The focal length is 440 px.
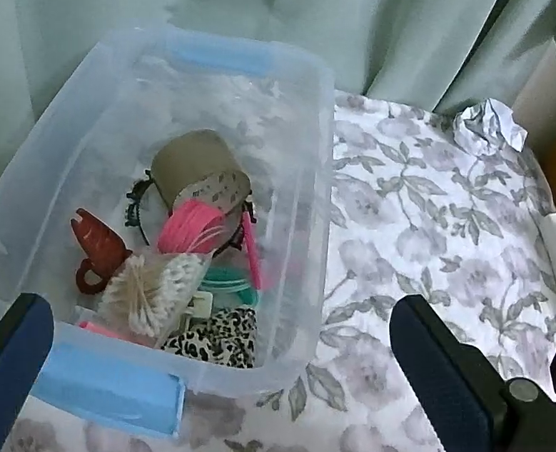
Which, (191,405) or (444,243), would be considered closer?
(191,405)

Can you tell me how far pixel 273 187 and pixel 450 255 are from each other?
0.715 feet

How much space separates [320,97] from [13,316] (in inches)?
11.61

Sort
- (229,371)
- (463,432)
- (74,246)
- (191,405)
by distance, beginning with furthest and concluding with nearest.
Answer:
(74,246) > (191,405) > (229,371) > (463,432)

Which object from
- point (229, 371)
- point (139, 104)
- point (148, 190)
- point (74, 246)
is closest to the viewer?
point (229, 371)

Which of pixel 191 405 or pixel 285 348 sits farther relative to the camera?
pixel 191 405

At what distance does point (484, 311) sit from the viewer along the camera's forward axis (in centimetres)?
43.9

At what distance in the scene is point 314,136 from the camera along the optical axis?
0.312 metres

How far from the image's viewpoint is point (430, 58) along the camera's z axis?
20.25 inches

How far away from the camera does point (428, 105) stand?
0.594 meters

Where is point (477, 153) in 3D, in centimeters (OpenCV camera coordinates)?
(29.2, -9.7, 58.2)

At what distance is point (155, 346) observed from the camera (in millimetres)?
292

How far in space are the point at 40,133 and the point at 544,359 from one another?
1.759 ft

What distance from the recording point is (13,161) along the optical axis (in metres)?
0.249

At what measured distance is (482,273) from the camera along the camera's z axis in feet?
1.536

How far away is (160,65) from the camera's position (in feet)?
1.271

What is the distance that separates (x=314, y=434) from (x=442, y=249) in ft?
0.828

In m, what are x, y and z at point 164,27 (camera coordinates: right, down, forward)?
(-0.102, -0.183, 0.365)

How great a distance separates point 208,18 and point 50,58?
0.214 m

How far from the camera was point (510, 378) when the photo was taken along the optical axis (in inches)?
15.56

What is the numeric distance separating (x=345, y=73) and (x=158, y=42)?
29.0cm

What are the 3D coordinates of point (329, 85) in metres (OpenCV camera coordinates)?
(0.045, -0.116, 0.352)
